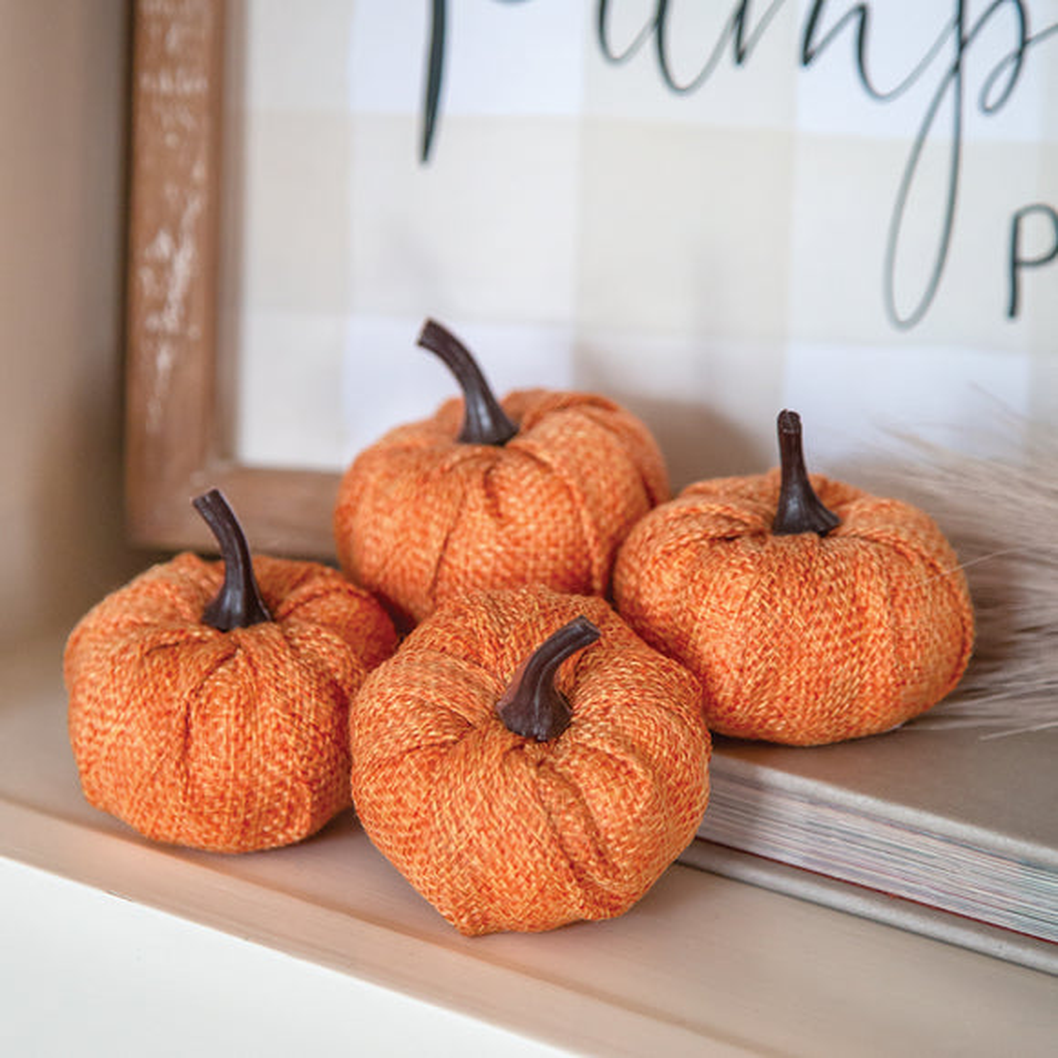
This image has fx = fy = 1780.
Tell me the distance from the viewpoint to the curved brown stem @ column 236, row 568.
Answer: about 410mm
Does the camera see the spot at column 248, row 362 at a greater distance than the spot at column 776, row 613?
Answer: yep
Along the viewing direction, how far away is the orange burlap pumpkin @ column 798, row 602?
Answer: about 398mm
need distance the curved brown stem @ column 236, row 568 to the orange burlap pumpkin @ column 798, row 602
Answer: about 128mm
